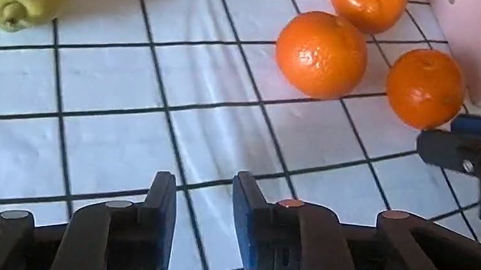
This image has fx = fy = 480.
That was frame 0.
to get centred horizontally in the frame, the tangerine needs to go left.
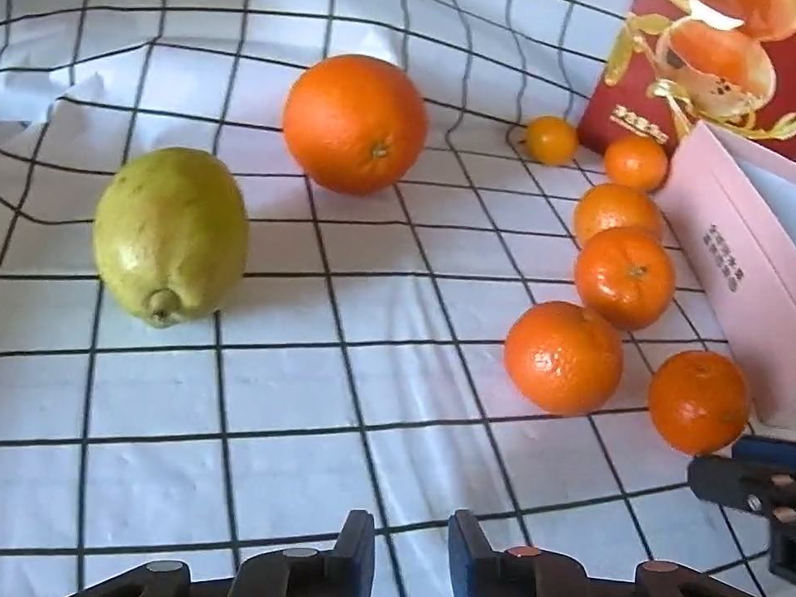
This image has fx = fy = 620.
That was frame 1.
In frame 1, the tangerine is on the right.
